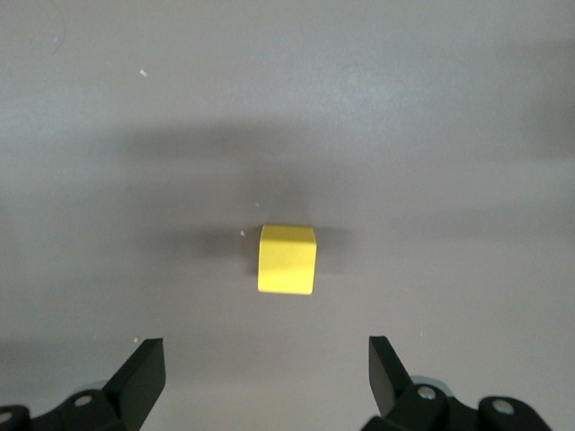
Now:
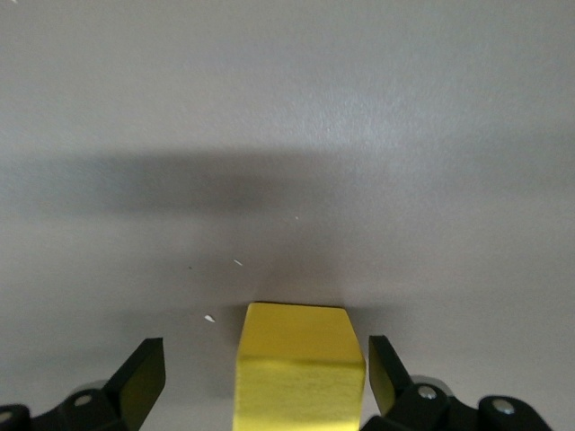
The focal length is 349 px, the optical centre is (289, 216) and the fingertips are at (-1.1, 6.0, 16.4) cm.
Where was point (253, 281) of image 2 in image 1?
[265, 210]
